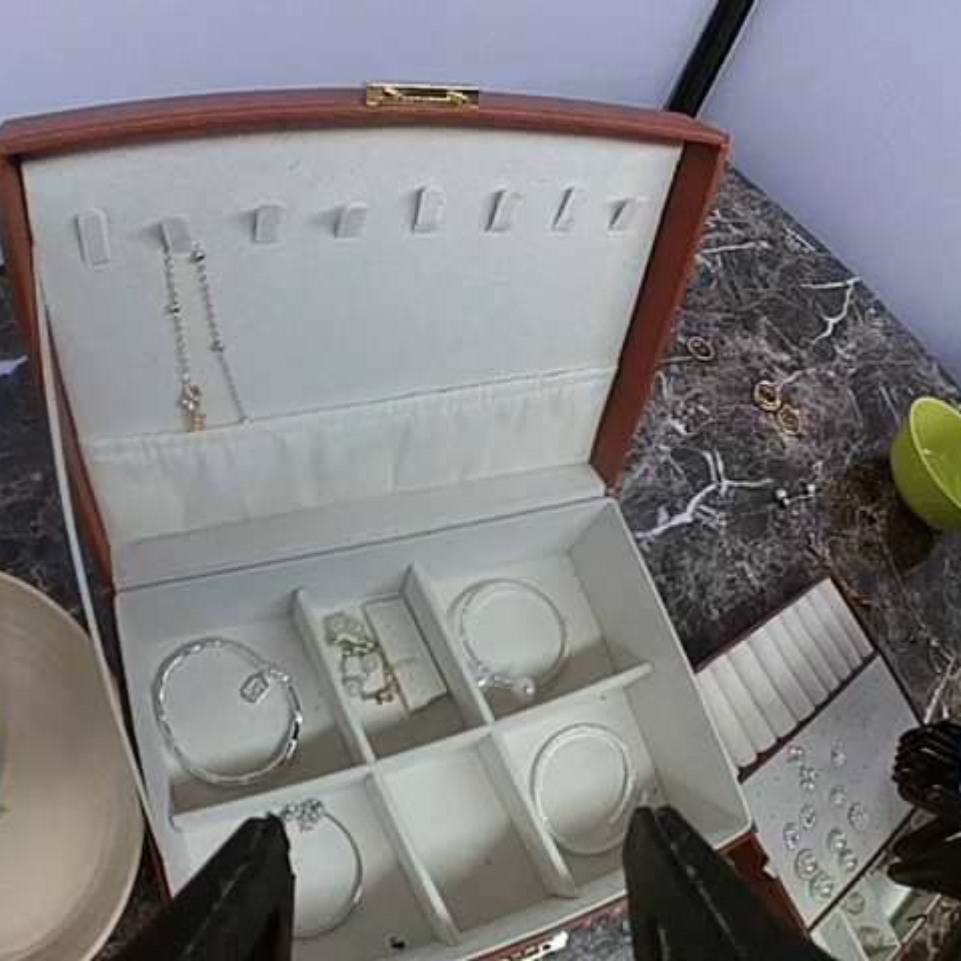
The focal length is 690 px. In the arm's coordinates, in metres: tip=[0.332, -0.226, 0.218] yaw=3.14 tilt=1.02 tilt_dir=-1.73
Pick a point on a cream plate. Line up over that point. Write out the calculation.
Cream plate: at (33, 881)
Where the gripper would land: (346, 870)
Gap right in the picture: about -0.135 m
Gap up in the picture: about -0.023 m
Picture right, in the arm's axes = (cos(yaw), sin(yaw)) = (cos(3.14), sin(3.14)) = (-1.000, 0.002)
Picture up, in the arm's axes = (-sin(yaw), cos(yaw)) = (-0.002, -1.000)
Move = gap right * picture right + gap up * picture up = -0.135 * (-1.000, 0.002) + (-0.023) * (-0.002, -1.000) = (0.135, 0.023) m
Goal = tip + move = (0.332, -0.226) + (0.135, 0.023) = (0.467, -0.203) m
Distance to move = sqrt(0.135^2 + 0.023^2) = 0.137 m
Lined up already (within 0.02 m)? 0.137 >= 0.02, so no
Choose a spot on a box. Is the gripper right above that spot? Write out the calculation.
Box: at (411, 295)
Where the gripper would land: (346, 870)
Gap right in the picture: about -0.001 m
Gap up in the picture: about 0.174 m
Picture right, in the arm's axes = (cos(yaw), sin(yaw)) = (cos(3.14), sin(3.14)) = (-1.000, 0.002)
Picture up, in the arm's axes = (-sin(yaw), cos(yaw)) = (-0.002, -1.000)
Move = gap right * picture right + gap up * picture up = -0.001 * (-1.000, 0.002) + 0.174 * (-0.002, -1.000) = (0.001, -0.174) m
Goal = tip + move = (0.332, -0.226) + (0.001, -0.174) = (0.333, -0.400) m
Distance to move = sqrt(0.001^2 + (-0.174)^2) = 0.174 m
Lined up (within 0.02 m)? 0.174 >= 0.02, so no
